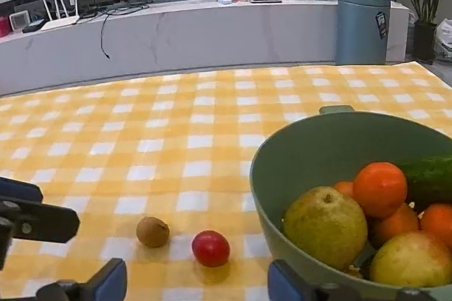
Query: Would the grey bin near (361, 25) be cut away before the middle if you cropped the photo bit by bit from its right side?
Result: yes
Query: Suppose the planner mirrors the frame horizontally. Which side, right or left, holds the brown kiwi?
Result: right
